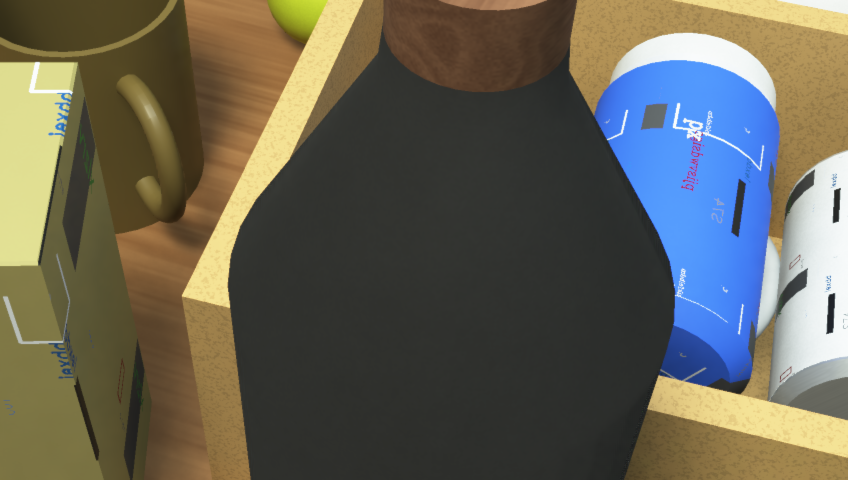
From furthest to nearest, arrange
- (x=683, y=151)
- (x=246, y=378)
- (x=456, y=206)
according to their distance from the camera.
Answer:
(x=683, y=151), (x=246, y=378), (x=456, y=206)

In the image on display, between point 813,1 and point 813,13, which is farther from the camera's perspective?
point 813,1

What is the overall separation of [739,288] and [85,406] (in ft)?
0.65

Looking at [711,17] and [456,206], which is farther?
[711,17]

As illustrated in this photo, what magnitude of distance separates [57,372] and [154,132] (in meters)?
0.15

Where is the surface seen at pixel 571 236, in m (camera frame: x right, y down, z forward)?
(0.025, -0.001, 0.212)

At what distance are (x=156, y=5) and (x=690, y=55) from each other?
236 mm

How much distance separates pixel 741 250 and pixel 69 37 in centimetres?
32.3

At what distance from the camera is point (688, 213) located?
393mm

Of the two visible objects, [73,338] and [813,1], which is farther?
[813,1]

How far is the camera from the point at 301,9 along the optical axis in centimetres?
60.3

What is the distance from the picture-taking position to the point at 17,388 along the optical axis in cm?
35.5

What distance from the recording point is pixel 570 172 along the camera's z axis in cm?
20.9

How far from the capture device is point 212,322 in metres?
0.39

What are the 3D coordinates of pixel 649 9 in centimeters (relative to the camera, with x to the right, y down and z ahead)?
(8.8, -9.0, 49.2)

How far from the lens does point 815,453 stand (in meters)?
0.36

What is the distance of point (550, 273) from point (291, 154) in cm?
22.5

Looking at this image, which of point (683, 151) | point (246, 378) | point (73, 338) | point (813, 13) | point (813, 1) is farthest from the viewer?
point (813, 1)

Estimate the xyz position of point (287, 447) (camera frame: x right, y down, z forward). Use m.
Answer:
(-0.026, 0.039, 0.240)

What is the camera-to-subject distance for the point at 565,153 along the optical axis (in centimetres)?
20.7

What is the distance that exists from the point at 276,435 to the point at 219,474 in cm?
23.2

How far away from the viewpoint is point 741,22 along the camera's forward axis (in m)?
0.48

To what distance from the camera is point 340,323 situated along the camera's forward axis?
0.22 metres
